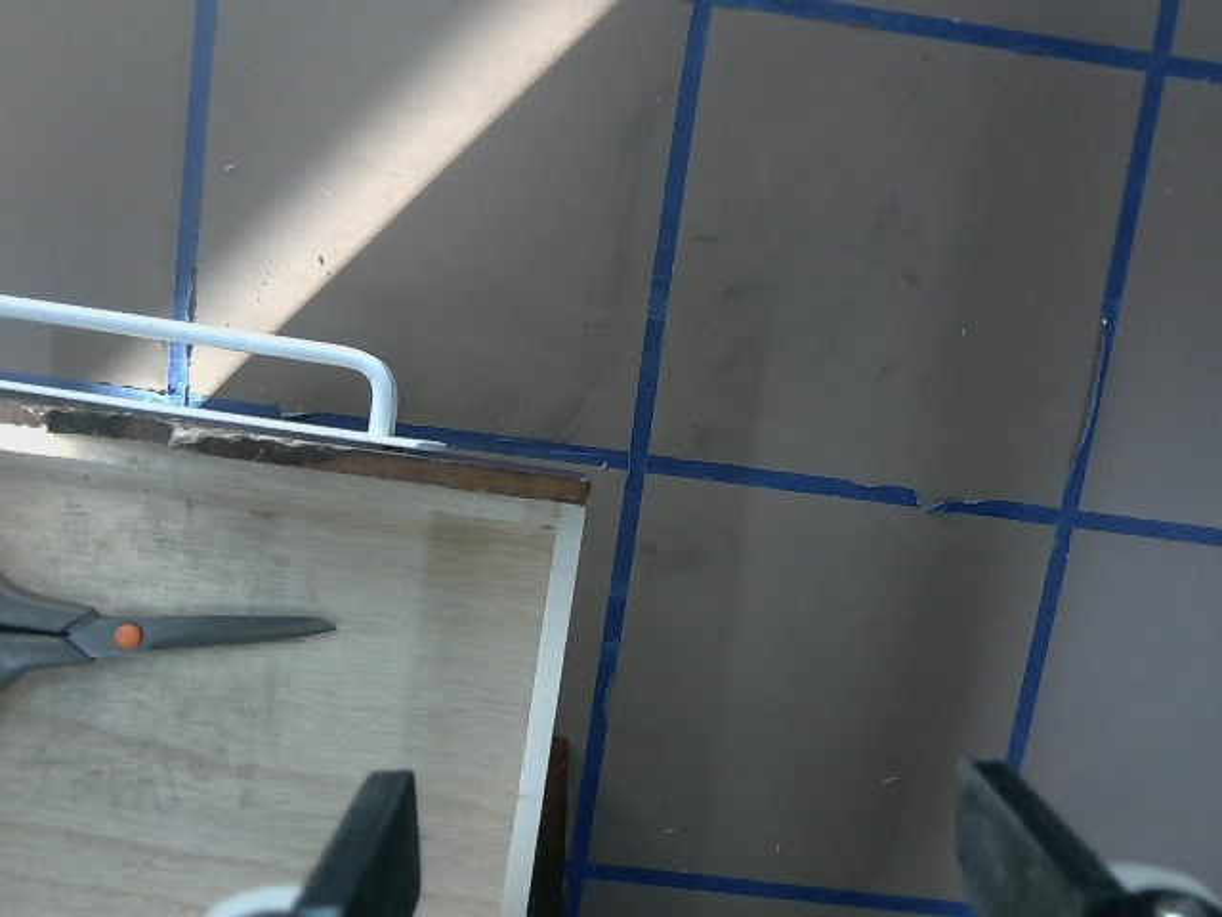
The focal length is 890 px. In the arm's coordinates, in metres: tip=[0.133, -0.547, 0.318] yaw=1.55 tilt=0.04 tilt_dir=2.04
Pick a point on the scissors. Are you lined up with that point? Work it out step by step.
Scissors: pixel (44, 631)
Spot straight below the gripper: (623, 520)
Error right in the image ≈ -0.232 m
Error up in the image ≈ -0.019 m
Image right, in the arm's axes = (cos(yaw), sin(yaw)) = (cos(1.55), sin(1.55)) = (0.021, 1.000)
Image up, in the arm's axes = (-sin(yaw), cos(yaw)) = (-1.000, 0.021)
Move = error right × image right + error up × image up = -0.232 × (0.021, 1.000) + (-0.019) × (-1.000, 0.021) = (0.014, -0.232) m
Target = tip + move = (0.133, -0.547) + (0.014, -0.232) = (0.147, -0.779) m
Distance to move = √(0.014² + (-0.232)²) = 0.232 m
Lined up (within 0.02 m)? 0.232 ≥ 0.02, so no
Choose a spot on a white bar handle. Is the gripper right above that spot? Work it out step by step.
White bar handle: pixel (27, 310)
Spot straight below the gripper: (623, 520)
Error right in the image ≈ -0.216 m
Error up in the image ≈ 0.104 m
Image right, in the arm's axes = (cos(yaw), sin(yaw)) = (cos(1.55), sin(1.55)) = (0.021, 1.000)
Image up, in the arm's axes = (-sin(yaw), cos(yaw)) = (-1.000, 0.021)
Move = error right × image right + error up × image up = -0.216 × (0.021, 1.000) + 0.104 × (-1.000, 0.021) = (-0.109, -0.214) m
Target = tip + move = (0.133, -0.547) + (-0.109, -0.214) = (0.024, -0.761) m
Distance to move = √((-0.109)² + (-0.214)²) = 0.240 m
Lined up (within 0.02 m)? 0.240 ≥ 0.02, so no
